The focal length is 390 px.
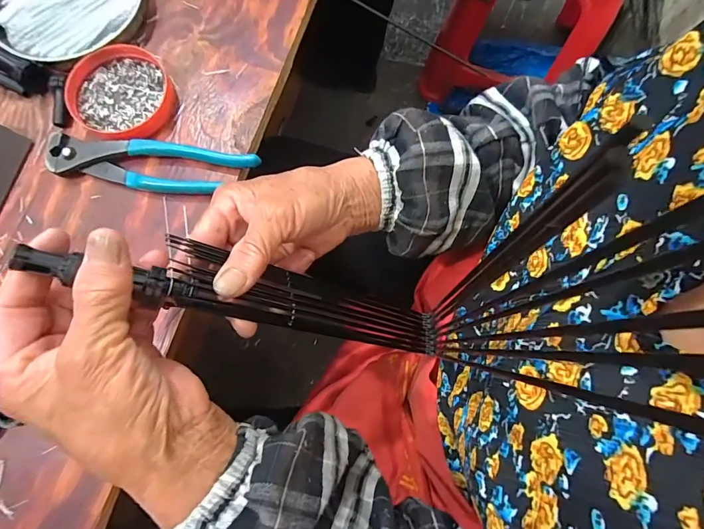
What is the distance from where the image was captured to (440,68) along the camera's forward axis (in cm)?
124.3

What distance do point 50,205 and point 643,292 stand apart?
393mm

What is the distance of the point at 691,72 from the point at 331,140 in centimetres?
110.9

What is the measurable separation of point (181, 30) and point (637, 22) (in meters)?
1.605

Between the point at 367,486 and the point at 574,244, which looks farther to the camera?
the point at 367,486

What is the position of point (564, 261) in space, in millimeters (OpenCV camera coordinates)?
(114, -2, 208)

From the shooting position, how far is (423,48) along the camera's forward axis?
1264 millimetres

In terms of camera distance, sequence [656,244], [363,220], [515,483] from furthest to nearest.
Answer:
[363,220]
[515,483]
[656,244]

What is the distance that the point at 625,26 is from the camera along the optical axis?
4.357 ft

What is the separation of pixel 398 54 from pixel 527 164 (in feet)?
3.826

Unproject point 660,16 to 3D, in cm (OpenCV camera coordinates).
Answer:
(104.2, -83.6, 131.7)

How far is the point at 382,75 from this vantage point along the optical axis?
1217mm

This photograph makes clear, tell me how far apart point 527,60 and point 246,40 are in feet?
3.853

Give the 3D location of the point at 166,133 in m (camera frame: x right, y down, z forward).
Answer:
(-0.154, -0.108, 0.324)

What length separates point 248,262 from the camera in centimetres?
23.0

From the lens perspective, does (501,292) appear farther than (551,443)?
Yes

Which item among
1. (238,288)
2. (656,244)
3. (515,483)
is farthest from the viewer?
(238,288)

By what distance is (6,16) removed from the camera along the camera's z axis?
0.346m

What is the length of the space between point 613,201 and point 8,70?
45.1 centimetres

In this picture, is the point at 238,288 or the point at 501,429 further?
the point at 238,288

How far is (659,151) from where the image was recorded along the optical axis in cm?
17.6

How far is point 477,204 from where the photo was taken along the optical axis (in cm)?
29.8

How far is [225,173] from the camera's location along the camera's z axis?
317mm
